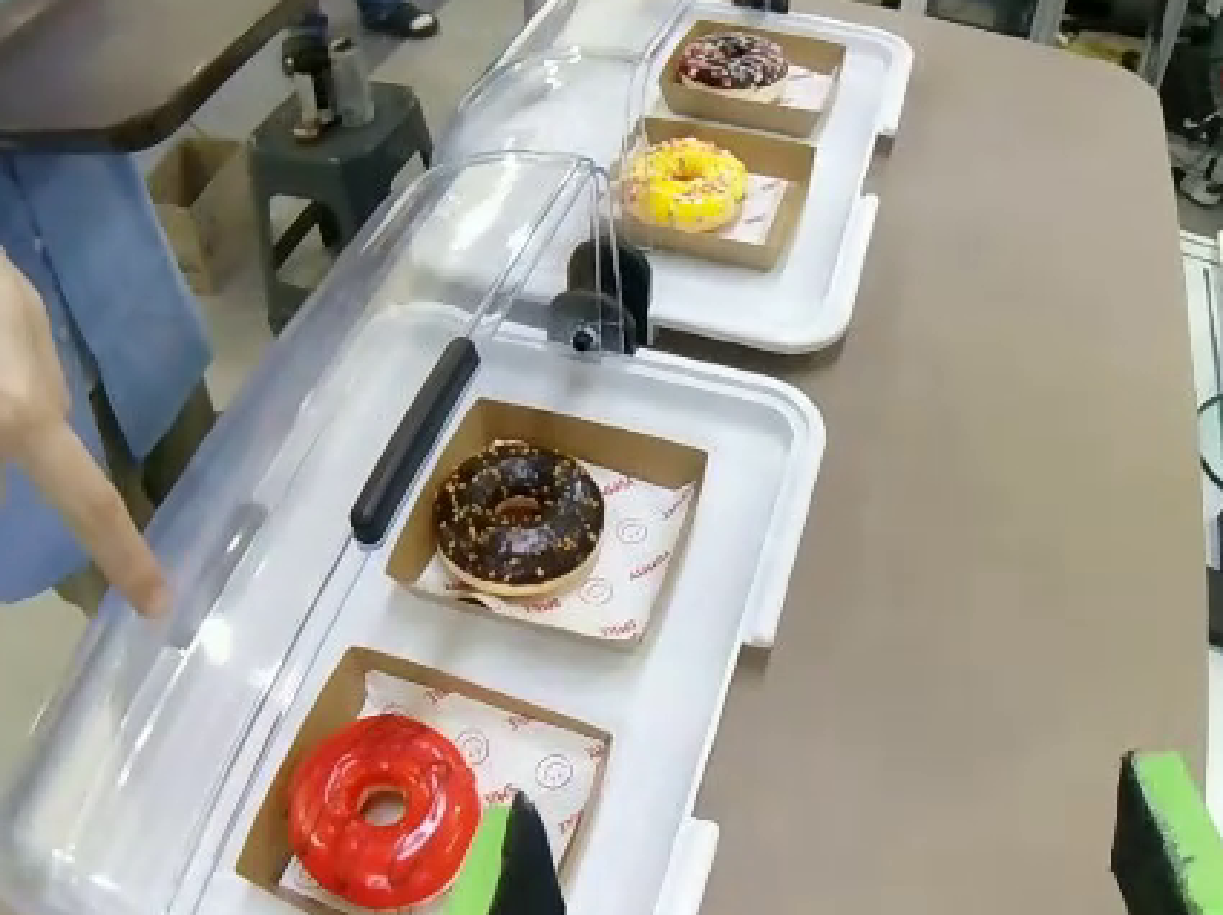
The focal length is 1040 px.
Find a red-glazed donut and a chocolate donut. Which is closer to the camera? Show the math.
Red-glazed donut: at (381, 867), depth ≈ 41.8 cm
Chocolate donut: at (522, 510), depth ≈ 54.9 cm
Compare the depths: 41.8 < 54.9
Closer: red-glazed donut
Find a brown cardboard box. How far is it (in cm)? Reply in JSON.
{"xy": [343, 697], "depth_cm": 48.6}
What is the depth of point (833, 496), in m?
0.613
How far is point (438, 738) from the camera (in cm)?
46.3
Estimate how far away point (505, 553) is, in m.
0.524
